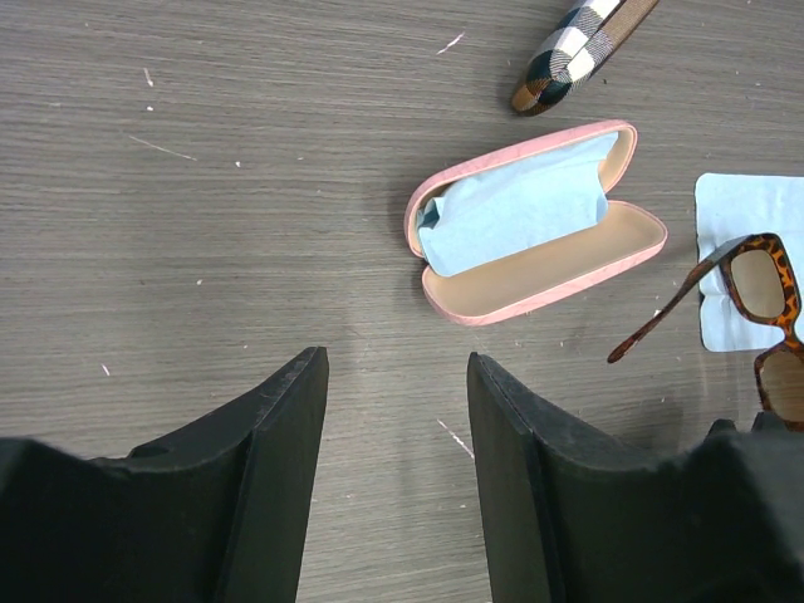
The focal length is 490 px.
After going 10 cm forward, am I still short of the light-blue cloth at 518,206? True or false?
True
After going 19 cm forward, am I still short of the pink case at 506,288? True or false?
False
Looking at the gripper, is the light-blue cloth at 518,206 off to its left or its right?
Right
